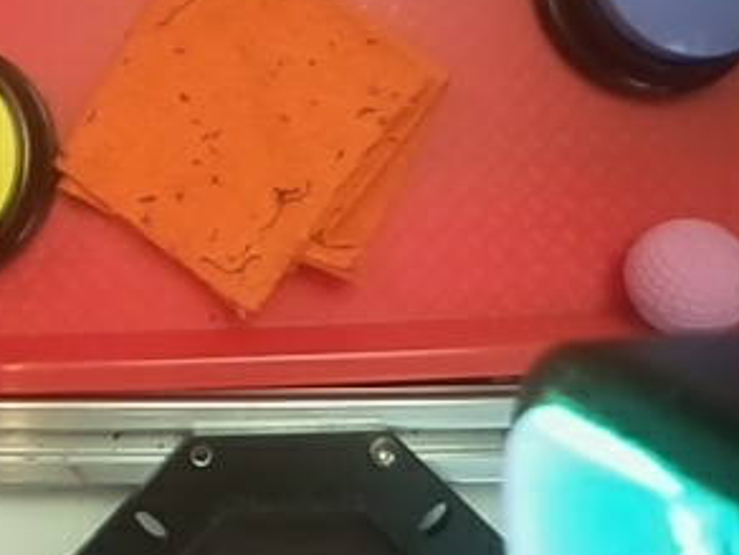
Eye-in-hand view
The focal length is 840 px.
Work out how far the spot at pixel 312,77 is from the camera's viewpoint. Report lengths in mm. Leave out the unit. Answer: 273
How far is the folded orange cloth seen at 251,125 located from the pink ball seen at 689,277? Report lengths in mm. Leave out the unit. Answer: 156
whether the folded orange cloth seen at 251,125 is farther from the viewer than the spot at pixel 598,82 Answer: nope
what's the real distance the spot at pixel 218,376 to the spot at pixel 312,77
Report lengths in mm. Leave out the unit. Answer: 105
